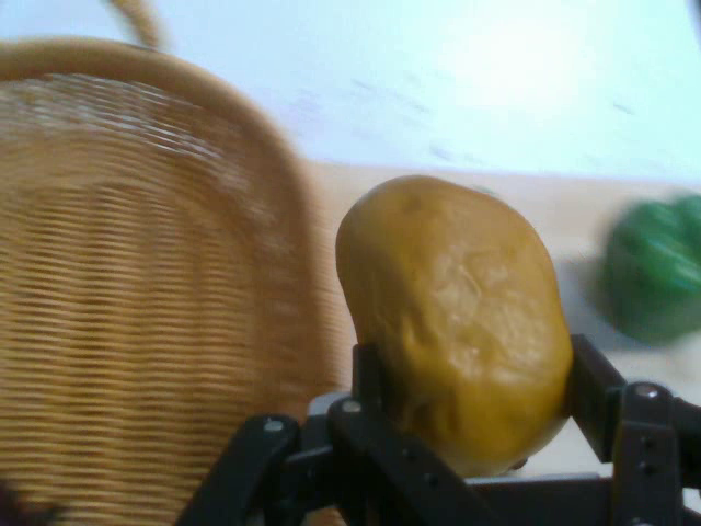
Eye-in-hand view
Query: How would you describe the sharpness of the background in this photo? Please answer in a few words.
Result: Blurry and out of focus
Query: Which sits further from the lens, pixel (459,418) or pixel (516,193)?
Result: Looking at pixel (516,193) and pixel (459,418), the one further back is pixel (516,193).
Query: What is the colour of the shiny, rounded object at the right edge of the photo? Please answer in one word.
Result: Green
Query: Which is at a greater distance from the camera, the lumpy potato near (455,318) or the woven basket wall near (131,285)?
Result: Measured from the camera, the farther of the lumpy potato near (455,318) and the woven basket wall near (131,285) is the woven basket wall.
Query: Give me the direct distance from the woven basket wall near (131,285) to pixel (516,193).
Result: The woven basket wall near (131,285) and pixel (516,193) sit about 245 millimeters from each other.
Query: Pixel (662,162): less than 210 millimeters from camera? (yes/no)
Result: no
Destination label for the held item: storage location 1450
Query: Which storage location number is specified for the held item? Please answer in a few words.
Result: Storage location 1450
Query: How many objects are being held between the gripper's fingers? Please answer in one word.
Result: One
